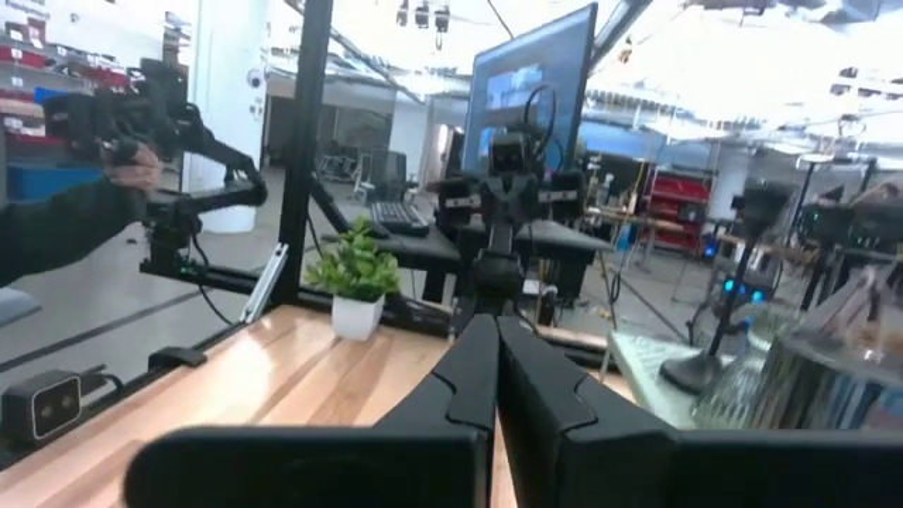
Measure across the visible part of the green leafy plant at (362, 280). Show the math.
Real span ≈ 10.1 cm
Opposite edges: (335, 249), (379, 298)
Span in pixels = √((379 - 335)² + (298 - 249)²) = 66 px
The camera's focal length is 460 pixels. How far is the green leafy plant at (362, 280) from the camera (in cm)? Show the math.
Depth = focal length · real span / span in pixels = 460 · 10.1 / 66 = 70.4 cm
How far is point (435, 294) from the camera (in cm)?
117.4
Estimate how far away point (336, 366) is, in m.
0.627
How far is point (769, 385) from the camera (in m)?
0.236
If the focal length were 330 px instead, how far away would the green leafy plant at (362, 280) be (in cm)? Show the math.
Depth = focal length · real span / span in pixels = 330 · 10.1 / 66 = 50.5 cm
